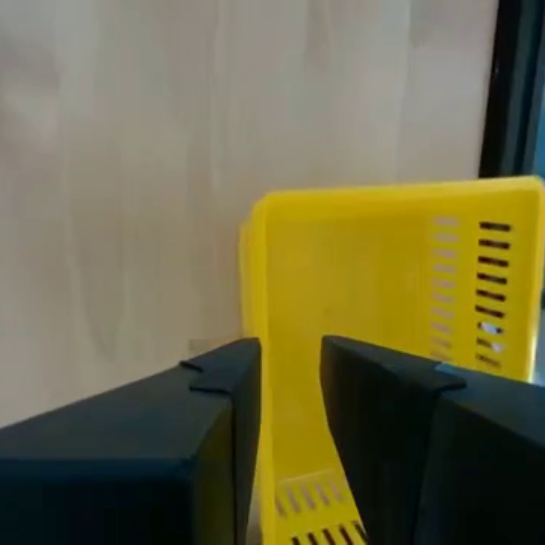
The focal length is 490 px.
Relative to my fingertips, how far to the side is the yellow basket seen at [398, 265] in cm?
6.9 cm to the right
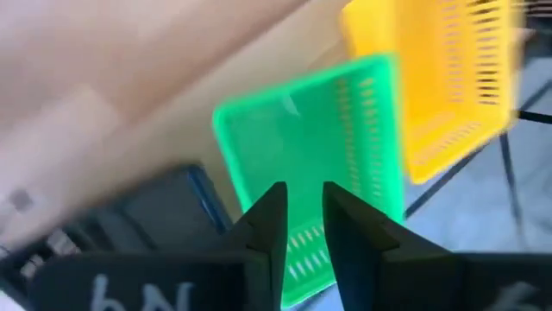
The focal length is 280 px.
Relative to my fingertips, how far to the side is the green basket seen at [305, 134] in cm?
1.7 cm to the right
